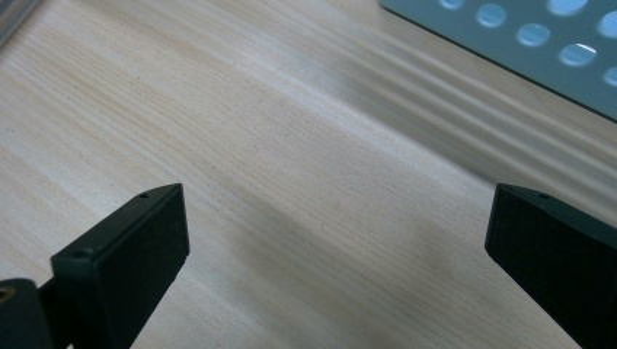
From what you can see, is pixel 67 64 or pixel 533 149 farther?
pixel 67 64

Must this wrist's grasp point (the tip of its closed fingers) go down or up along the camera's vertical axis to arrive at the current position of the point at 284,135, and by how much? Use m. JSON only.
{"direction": "up", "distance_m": 0.022}

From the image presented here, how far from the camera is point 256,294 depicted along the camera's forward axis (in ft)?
0.379

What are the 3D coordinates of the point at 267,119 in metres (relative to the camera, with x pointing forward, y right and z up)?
(0.130, -0.017, 0.022)

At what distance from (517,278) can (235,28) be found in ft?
0.456

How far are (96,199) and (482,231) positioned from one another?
15.0 cm

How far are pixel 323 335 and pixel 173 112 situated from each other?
0.106 meters

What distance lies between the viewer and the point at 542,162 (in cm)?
11.9

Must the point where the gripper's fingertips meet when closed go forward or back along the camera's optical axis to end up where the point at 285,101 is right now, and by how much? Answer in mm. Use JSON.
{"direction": "forward", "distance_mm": 18}

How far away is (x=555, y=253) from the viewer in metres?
0.069

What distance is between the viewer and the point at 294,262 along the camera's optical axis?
11.7 centimetres

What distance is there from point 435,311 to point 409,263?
1.8 cm

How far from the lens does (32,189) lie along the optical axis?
13.0 cm

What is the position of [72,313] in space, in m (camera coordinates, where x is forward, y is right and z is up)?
(0.055, -0.041, -0.024)

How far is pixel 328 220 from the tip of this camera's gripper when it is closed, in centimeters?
1.3

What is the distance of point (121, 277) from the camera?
59mm

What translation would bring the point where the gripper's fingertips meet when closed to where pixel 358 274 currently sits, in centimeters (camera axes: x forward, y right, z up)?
(0.2, 1.0, -3.0)

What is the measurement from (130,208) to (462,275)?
0.107 metres

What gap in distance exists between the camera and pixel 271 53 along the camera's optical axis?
136 mm

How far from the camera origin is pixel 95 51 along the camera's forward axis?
142mm

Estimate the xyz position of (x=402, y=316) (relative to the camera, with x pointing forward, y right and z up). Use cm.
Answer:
(11.1, 3.3, -5.0)

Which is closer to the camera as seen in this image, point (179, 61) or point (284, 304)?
point (284, 304)

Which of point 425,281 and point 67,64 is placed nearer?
point 425,281

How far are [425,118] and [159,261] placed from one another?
10.5cm

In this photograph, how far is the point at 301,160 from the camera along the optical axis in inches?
4.92
